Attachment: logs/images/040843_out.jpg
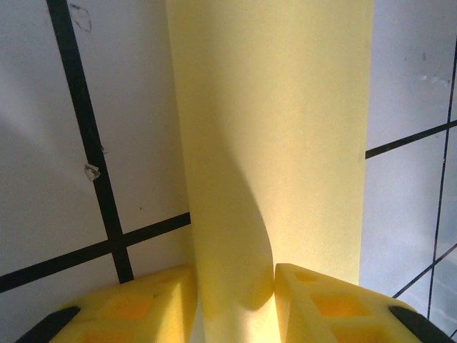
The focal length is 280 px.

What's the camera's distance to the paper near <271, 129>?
About 90 millimetres from the camera.
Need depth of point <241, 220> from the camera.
That's 90 millimetres.
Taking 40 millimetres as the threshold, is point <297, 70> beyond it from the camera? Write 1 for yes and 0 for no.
1
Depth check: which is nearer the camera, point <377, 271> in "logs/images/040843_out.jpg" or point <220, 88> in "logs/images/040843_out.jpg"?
Point <220, 88> in "logs/images/040843_out.jpg".
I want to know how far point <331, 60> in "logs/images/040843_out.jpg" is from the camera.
It's about 100 millimetres away.
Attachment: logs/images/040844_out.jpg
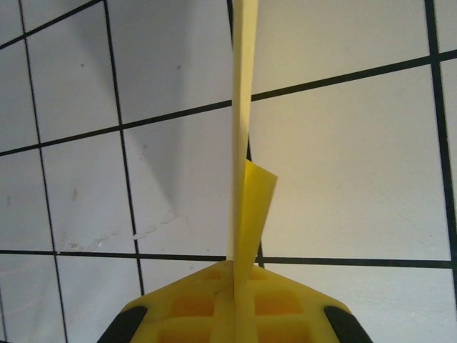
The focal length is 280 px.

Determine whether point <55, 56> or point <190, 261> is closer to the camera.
That would be point <190, 261>.
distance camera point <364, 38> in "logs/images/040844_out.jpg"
Point <364, 38> in "logs/images/040844_out.jpg" sits about 145 millimetres away.
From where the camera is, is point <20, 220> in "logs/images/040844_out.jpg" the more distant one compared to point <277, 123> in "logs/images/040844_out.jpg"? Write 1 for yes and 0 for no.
1
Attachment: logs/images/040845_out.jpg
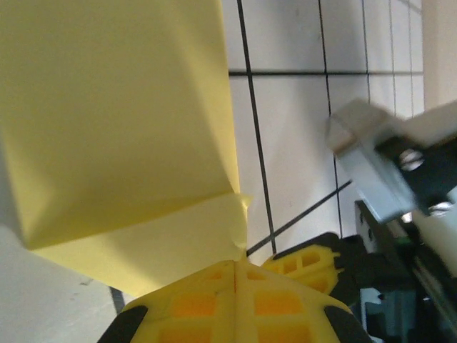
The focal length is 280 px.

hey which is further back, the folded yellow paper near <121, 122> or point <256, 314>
Looks like the folded yellow paper near <121, 122>.
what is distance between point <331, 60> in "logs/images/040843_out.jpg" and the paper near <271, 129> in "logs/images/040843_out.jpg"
Approximately 37 millimetres.
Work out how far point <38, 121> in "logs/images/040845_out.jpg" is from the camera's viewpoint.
About 89 millimetres.
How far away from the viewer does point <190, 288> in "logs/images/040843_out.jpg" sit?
I'd estimate 90 millimetres.
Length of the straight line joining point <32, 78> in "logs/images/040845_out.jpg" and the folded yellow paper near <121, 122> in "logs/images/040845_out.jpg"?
Straight line: 31 millimetres.
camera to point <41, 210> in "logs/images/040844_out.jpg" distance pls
It's about 263 millimetres away.
